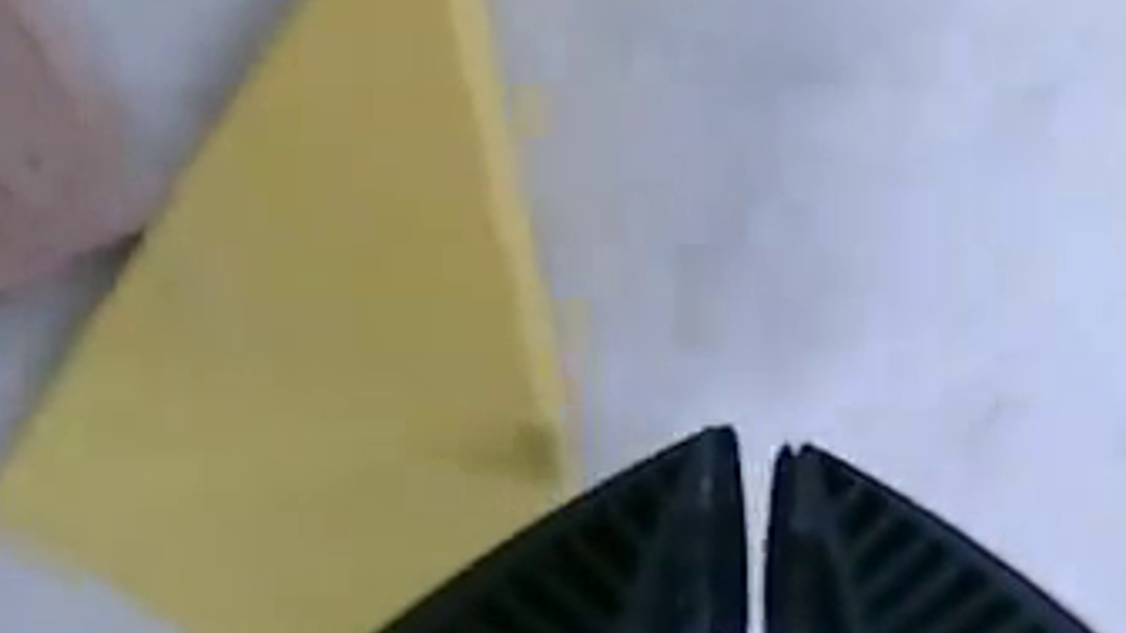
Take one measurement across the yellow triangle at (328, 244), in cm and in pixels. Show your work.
Real size ~ 3.8 cm
Edges: (197, 161), (564, 395)
Size in pixels = sqrt((564 - 197)**2 + (395 - 161)**2) = 435 px
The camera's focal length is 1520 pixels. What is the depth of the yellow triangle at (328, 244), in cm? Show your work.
Depth = focal length * real size / size in pixels = 1520 * 3.8 / 435 = 13.3 cm
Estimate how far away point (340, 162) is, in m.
0.133
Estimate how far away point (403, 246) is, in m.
0.135
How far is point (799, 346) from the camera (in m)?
0.137
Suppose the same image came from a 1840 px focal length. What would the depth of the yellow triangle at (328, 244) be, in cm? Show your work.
Depth = focal length * real size / size in pixels = 1840 * 3.8 / 435 = 16.1 cm
